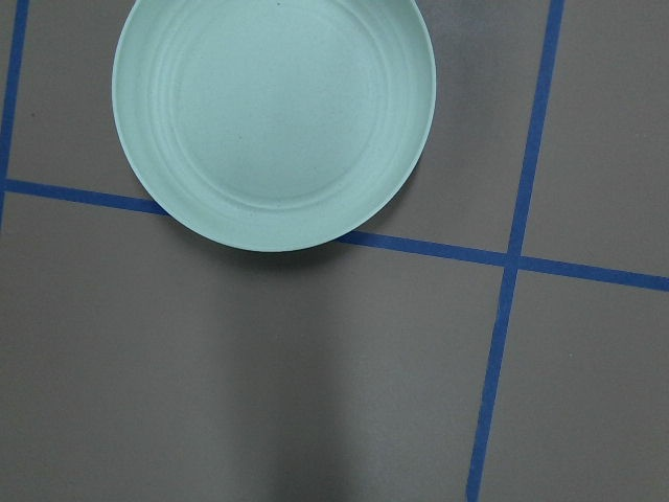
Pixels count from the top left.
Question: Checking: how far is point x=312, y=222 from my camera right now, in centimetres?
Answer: The depth is 35.2 cm.

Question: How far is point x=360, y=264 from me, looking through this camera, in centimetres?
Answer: Maybe 37.0 cm.

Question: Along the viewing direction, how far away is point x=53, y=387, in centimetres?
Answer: I'd estimate 38.9 cm.

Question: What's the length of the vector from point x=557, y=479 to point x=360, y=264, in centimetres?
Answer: 22.5 cm

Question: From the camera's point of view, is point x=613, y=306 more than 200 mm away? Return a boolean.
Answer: True

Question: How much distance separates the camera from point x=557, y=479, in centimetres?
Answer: It's about 36.9 cm away.

